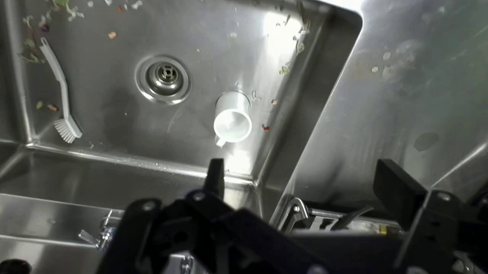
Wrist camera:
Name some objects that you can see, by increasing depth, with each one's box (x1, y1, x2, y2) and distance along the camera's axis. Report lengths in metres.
- food scrap: [296, 40, 305, 55], 0.613 m
- white mug: [214, 91, 252, 147], 0.622 m
- stainless steel sink: [0, 0, 361, 220], 0.627 m
- chrome faucet: [78, 210, 120, 251], 0.634 m
- metal sink drain: [136, 56, 190, 105], 0.651 m
- white dish brush: [40, 37, 82, 143], 0.681 m

